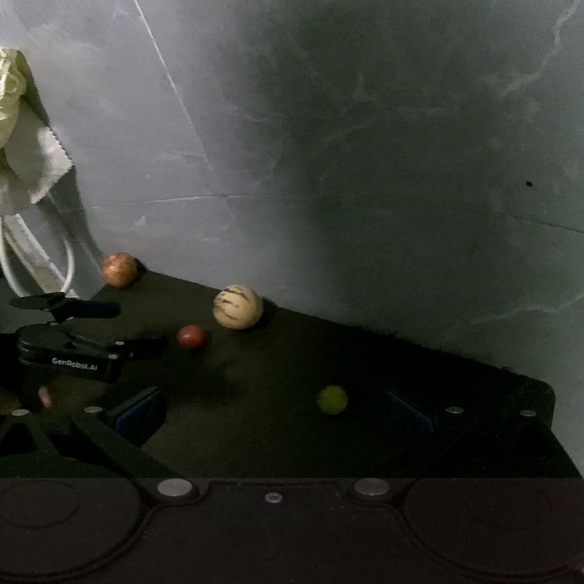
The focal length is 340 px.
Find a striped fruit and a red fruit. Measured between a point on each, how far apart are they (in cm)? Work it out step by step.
Striped fruit: pixel (237, 307), depth: about 35.7 cm
Red fruit: pixel (190, 336), depth: about 37.7 cm
Gap in the image plane: about 6.6 cm
Depth gap = 37.7 - 35.7 = 2.0 cm
Distance = sqrt(gap in the image plane^2 + depth gap^2) = sqrt(6.6^2 + 2.0^2) = 6.9 cm
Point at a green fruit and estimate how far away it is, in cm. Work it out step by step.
Pixel: (332, 399)
Edge pixels: (316, 400), (348, 400)
Size in pixels = 348 - 316 = 32 px
Real size: about 2.7 cm
Depth = focal length * real size / size in pixels = 340 * 2.7 / 32 = 28.7 cm
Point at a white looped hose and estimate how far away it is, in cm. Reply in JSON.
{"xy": [71, 265], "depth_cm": 68.4}
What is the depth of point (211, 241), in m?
0.396
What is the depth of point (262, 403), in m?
0.311
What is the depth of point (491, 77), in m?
0.117
